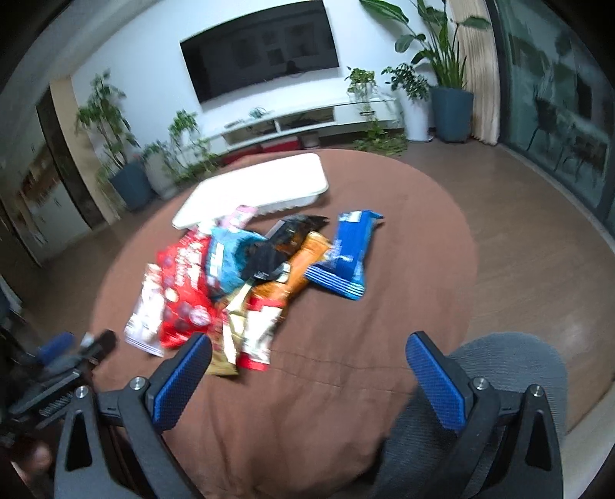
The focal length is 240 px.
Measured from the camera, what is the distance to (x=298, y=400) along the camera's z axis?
152 millimetres

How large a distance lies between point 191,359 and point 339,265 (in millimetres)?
161

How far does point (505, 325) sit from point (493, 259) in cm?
31.8

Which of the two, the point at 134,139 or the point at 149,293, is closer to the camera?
the point at 149,293

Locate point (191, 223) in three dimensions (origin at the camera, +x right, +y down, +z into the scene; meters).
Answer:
(-0.189, -0.069, 0.340)

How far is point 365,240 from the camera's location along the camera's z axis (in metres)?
0.229

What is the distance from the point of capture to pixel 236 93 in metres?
1.650

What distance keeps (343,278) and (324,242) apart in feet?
0.149

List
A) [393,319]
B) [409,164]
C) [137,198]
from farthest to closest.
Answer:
[137,198], [409,164], [393,319]

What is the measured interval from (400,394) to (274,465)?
10.3 cm

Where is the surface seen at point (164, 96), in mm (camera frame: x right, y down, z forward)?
(-1410, -1656, 1515)

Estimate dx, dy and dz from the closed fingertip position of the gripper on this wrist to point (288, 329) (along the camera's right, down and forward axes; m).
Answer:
(-0.019, 0.018, 0.071)

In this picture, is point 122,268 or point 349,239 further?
point 122,268

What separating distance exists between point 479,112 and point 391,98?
1.089 m

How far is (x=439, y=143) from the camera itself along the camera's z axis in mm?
1635

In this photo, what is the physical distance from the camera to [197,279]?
213mm

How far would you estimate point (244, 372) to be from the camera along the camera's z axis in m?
0.177

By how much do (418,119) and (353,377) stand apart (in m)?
2.136

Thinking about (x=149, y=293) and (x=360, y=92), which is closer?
(x=149, y=293)

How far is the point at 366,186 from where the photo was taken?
35.8 centimetres

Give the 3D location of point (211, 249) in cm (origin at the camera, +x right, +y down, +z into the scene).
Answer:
(-10.1, -1.8, 23.0)

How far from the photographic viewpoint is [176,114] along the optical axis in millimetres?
1672

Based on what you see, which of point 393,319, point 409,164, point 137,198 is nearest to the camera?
point 393,319

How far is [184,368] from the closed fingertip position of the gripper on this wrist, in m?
0.072

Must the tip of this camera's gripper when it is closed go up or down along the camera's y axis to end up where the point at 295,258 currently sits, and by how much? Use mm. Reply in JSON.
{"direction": "up", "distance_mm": 44}

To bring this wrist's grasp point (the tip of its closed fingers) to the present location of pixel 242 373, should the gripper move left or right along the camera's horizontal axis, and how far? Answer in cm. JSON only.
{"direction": "left", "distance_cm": 5.7}

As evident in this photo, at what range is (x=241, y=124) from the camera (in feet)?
5.601
